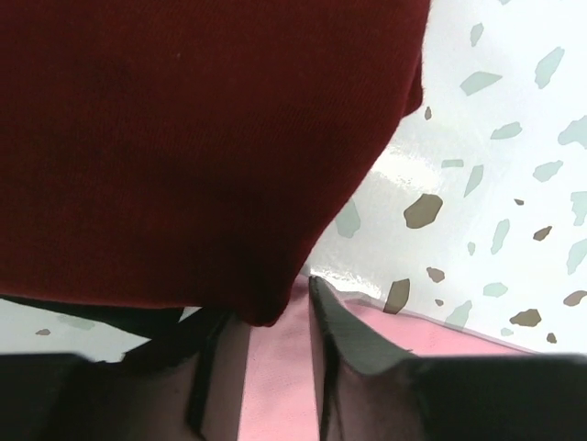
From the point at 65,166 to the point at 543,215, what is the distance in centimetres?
19.9

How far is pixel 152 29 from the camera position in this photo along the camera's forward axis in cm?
9.8

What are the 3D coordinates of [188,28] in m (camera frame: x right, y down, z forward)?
(-0.031, -0.054, 0.098)

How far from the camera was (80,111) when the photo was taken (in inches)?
3.98

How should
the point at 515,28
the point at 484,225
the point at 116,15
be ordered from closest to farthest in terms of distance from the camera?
the point at 116,15, the point at 515,28, the point at 484,225

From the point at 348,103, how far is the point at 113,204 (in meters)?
0.08

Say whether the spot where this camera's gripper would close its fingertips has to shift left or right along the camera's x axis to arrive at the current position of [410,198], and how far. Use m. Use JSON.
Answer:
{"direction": "right", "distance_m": 0.057}

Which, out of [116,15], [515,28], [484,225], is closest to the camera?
[116,15]

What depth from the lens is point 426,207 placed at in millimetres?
159

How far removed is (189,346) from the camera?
0.08 m

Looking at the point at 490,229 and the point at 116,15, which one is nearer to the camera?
the point at 116,15

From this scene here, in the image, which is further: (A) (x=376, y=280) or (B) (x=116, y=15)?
(A) (x=376, y=280)

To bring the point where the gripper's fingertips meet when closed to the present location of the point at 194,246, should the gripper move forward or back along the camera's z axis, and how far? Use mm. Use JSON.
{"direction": "back", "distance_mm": 29}

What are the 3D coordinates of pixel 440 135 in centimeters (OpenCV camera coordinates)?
(6.0, -3.7, 15.1)

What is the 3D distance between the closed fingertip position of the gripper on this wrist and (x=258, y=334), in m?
0.03

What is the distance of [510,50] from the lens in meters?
0.14

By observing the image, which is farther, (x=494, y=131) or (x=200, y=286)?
(x=494, y=131)

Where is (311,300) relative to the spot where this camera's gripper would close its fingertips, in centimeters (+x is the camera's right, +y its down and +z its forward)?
(1.2, 0.1, -3.1)

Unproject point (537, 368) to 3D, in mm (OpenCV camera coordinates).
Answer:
(23, 14, 33)

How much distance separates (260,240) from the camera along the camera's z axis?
4.81 inches

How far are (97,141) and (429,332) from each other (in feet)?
0.54

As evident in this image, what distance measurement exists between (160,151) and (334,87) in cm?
5.5

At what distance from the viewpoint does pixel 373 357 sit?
0.225 feet

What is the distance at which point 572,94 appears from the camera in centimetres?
15.6

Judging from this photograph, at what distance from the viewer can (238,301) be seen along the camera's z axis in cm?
11.0

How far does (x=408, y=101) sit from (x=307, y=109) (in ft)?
0.19

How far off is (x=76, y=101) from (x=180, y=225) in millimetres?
46
